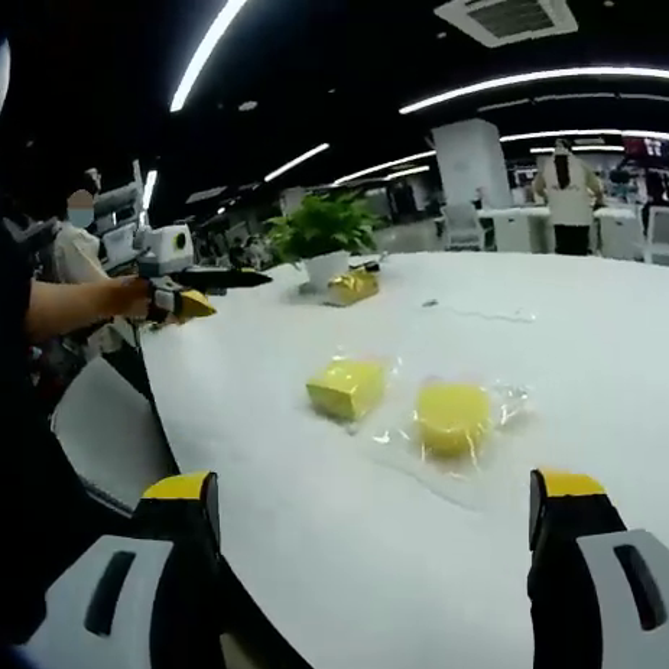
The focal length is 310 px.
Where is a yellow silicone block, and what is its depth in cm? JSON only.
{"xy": [346, 390], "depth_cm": 36.3}
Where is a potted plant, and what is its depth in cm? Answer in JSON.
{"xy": [330, 227], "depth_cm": 89.3}
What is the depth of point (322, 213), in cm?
87.6
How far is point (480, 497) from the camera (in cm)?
23.1
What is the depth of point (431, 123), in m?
4.42
